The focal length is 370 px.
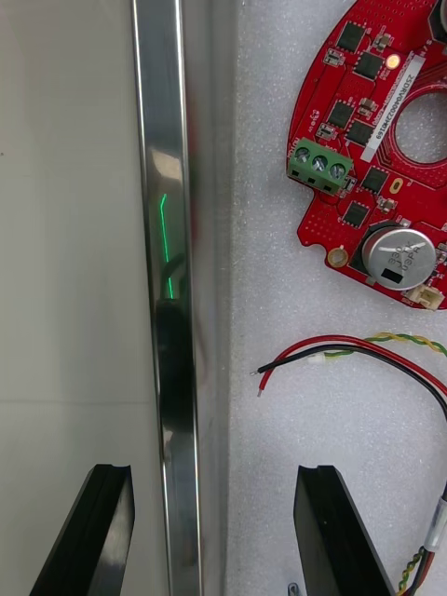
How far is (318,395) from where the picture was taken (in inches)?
5.08

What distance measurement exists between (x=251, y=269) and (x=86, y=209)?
5.7 cm

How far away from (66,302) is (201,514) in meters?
0.084

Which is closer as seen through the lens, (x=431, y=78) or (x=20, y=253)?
(x=431, y=78)

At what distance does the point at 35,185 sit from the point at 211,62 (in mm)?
66

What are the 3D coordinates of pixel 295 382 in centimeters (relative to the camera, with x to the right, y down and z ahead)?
(2.8, 3.0, 12.8)

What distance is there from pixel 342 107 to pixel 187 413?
95 millimetres

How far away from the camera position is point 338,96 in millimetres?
101

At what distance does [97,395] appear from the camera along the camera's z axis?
140mm

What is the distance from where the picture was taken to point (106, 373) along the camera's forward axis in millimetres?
137

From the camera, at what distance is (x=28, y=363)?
0.138m

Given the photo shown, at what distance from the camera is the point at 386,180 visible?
4.07 inches

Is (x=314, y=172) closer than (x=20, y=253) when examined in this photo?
Yes

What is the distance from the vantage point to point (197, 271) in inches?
3.90

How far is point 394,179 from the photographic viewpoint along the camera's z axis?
103 mm

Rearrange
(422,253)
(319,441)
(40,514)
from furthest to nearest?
(40,514)
(319,441)
(422,253)

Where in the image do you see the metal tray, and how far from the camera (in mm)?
[168, 233], 92 mm

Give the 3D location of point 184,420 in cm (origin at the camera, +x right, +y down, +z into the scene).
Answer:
(-0.9, 3.5, 10.5)
